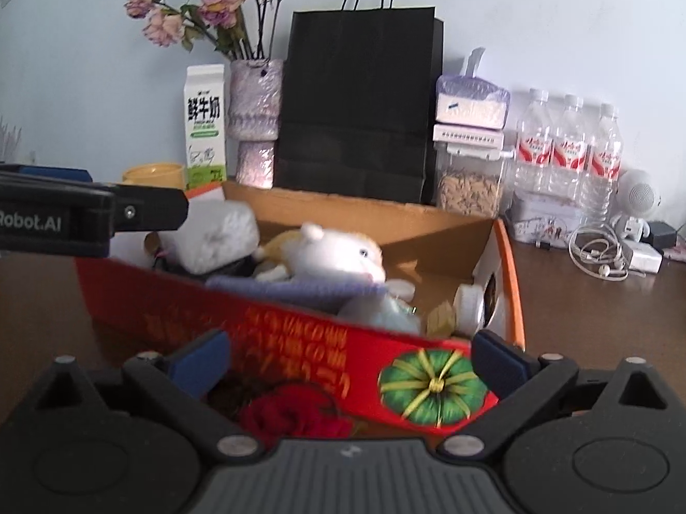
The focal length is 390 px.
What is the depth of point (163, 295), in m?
0.225
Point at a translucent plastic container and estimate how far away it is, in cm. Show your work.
Location: (470, 173)
Endpoints: (436, 176), (502, 185)
Span in pixels = sqrt((502 - 436)^2 + (185 - 176)^2) = 67 px
True span ≈ 9.9 cm
Depth = focal length * true span / span in pixels = 390 * 9.9 / 67 = 57.6 cm
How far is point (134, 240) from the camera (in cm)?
31.8
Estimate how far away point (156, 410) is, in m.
0.065
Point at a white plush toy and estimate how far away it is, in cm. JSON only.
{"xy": [312, 250], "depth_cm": 25.4}
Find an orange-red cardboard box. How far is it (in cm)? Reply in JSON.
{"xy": [402, 381], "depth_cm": 19.3}
